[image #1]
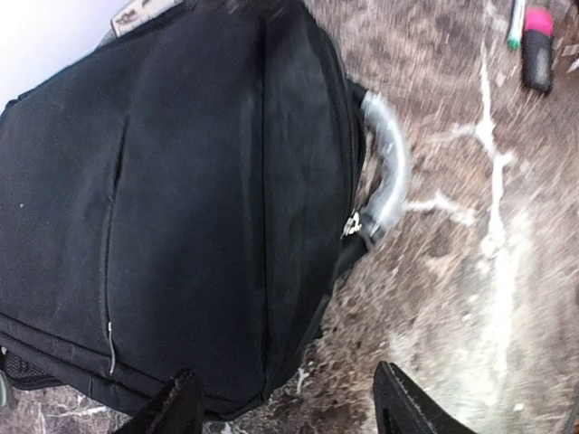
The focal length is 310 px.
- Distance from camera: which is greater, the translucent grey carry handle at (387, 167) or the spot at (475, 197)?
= translucent grey carry handle at (387, 167)
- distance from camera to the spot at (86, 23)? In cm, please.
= 42.3
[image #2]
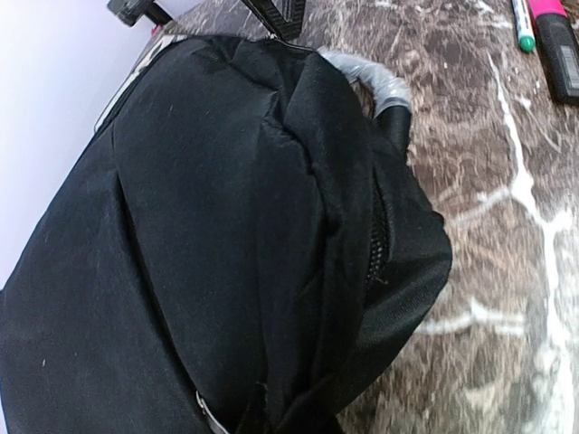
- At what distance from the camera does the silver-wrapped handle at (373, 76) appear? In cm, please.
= 19.4
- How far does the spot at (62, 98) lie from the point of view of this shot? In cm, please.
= 45.0
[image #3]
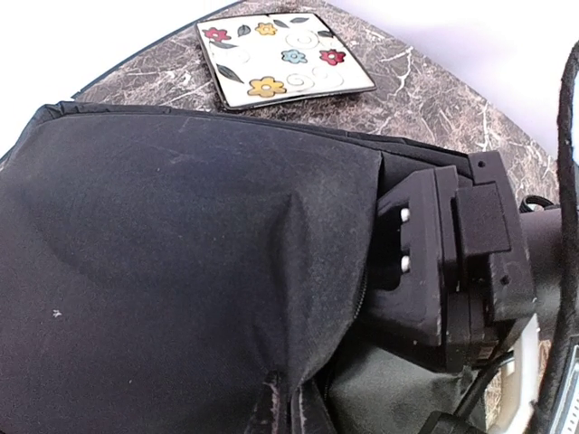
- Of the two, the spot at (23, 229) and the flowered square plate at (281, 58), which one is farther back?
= flowered square plate at (281, 58)
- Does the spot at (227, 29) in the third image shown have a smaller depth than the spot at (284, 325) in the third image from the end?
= No.
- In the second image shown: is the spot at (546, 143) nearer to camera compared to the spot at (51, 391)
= Yes.
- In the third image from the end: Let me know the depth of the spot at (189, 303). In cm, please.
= 14.5
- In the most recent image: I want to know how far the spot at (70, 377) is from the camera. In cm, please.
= 14.4
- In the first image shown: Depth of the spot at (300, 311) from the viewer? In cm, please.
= 12.5
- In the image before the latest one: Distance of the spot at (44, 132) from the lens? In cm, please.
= 42.8
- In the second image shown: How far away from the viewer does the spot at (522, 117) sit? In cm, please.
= 13.4
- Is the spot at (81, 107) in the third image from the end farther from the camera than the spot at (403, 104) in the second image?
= Yes.
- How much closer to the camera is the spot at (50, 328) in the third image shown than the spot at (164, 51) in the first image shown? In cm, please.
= 3.9
